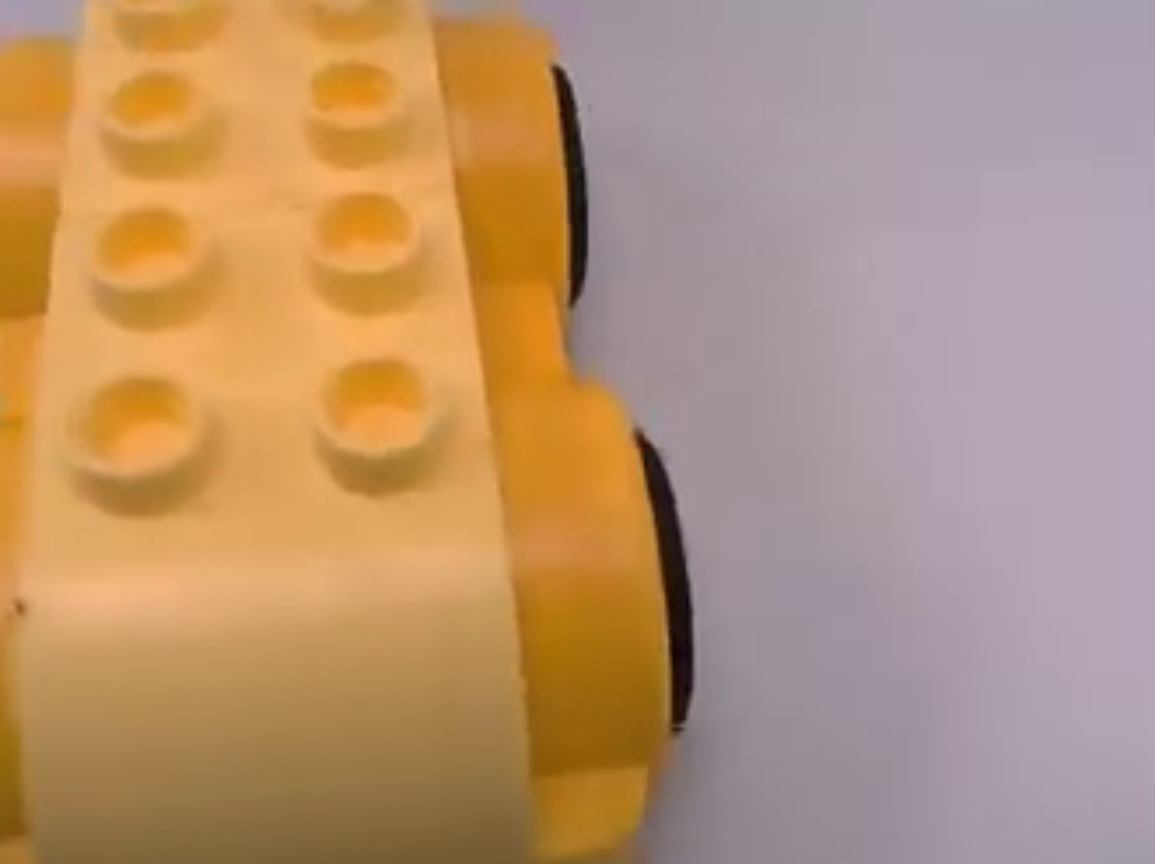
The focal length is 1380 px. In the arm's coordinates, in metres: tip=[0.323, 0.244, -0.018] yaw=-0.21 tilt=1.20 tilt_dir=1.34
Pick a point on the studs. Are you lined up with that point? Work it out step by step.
Studs: at (376, 414)
Where the gripper would land, going straight down: (546, 798)
Offset right in the picture ≈ -0.012 m
Offset up in the picture ≈ 0.020 m
Picture right, in the arm's axes = (cos(yaw), sin(yaw)) = (cos(-0.21), sin(-0.21)) = (0.978, -0.208)
Picture up, in the arm's axes = (-sin(yaw), cos(yaw)) = (0.208, 0.978)
Move = offset right · picture right + offset up · picture up = -0.012 · (0.978, -0.208) + 0.020 · (0.208, 0.978) = (-0.008, 0.022) m
New position = tip + move = (0.323, 0.244) + (-0.008, 0.022) = (0.315, 0.266) m
Length of the move = √((-0.008)² + 0.022²) = 0.023 m
Lined up (within 0.02 m)? 0.023 ≥ 0.02, so no
